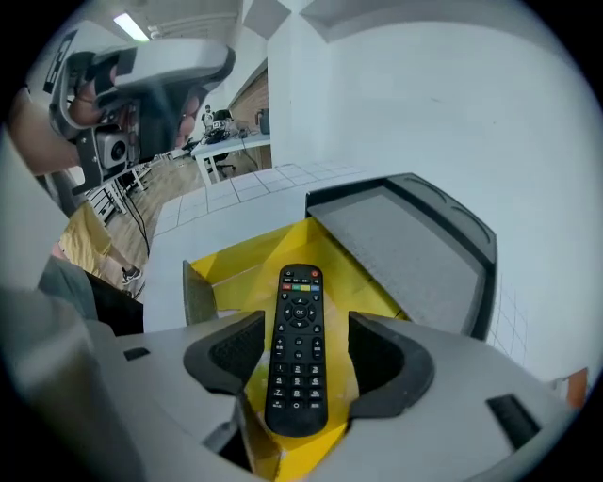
Can you see the black remote control?
Yes.

What's the range from the camera to point (x=272, y=209)?
Point (x=272, y=209) is at a depth of 26.4 cm.

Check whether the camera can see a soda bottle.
No.

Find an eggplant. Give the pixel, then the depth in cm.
I can't find the eggplant in this picture.

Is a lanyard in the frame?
No.

Where in the image can you see an open yellow box?
(x=236, y=259)

